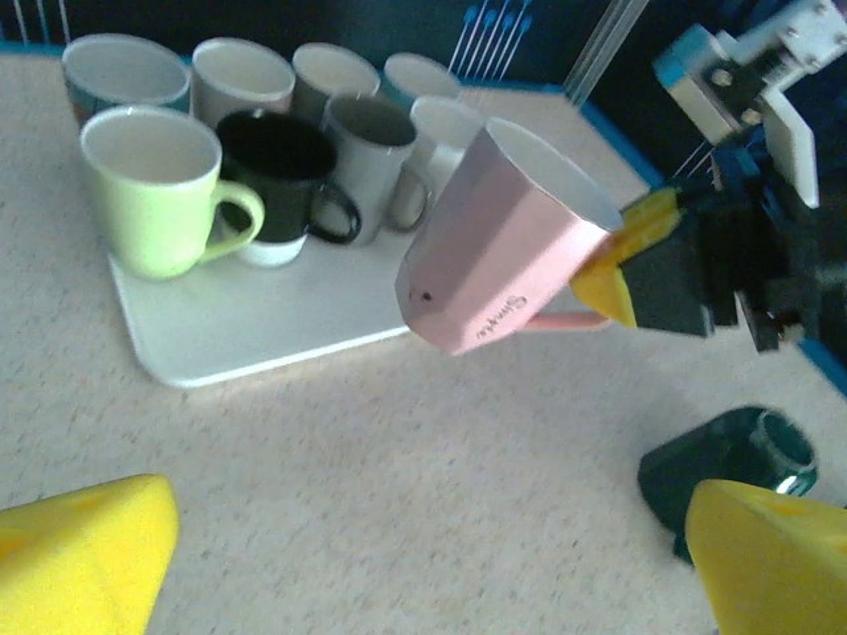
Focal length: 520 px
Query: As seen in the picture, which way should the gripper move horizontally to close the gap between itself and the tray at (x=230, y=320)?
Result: left
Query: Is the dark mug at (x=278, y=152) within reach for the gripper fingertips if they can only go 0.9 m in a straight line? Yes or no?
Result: Yes.
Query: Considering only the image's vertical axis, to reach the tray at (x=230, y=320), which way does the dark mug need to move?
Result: down
